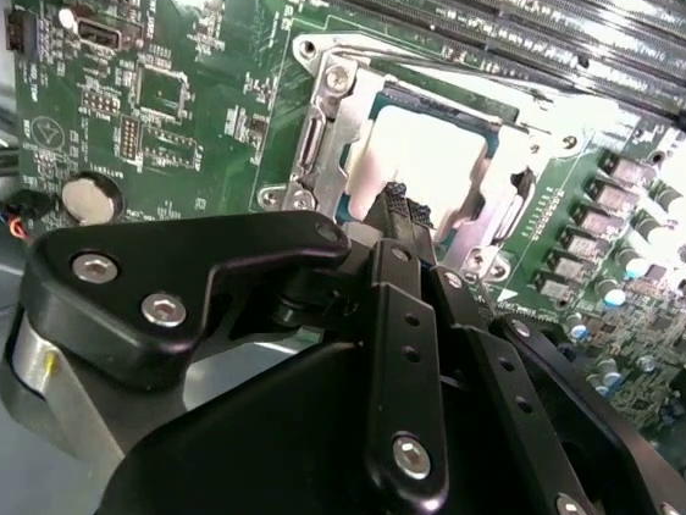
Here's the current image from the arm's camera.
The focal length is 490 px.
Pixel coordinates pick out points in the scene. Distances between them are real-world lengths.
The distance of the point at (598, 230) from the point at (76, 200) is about 196 mm.
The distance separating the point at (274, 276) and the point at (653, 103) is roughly 136 mm.
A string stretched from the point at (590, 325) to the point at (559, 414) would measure 115 mm.
